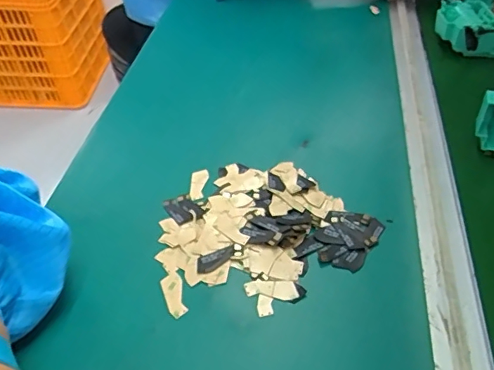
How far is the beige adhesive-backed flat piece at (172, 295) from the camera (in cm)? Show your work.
Edges: (168, 272), (181, 316)
True span ~ 3.2 cm
Span in the image = sqrt((181 - 168)**2 + (316 - 272)**2) = 46 px
Focal length ~ 490 px
Distance from the camera = focal length * true span / span in the image = 490 * 3.2 / 46 = 34.1 cm
